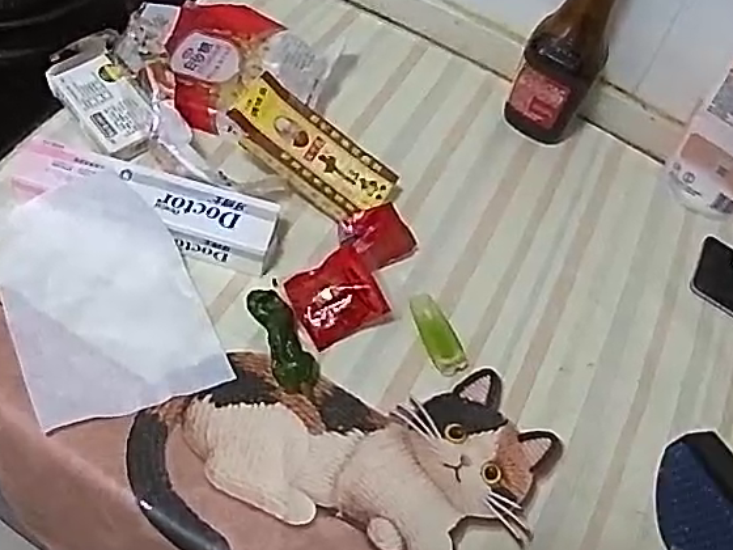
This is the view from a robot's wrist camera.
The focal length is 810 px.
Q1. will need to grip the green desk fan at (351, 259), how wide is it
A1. I don't see a green desk fan.

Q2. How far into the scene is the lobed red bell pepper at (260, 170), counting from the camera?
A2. I don't see any lobed red bell pepper in this image.

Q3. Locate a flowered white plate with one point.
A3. I can't find the flowered white plate in this picture.

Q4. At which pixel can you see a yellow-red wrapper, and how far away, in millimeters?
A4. (308, 138), 650mm

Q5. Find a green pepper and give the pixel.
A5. (284, 342)

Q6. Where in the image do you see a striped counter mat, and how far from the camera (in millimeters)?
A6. (592, 229), 705mm

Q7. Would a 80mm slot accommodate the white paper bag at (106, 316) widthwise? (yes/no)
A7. No

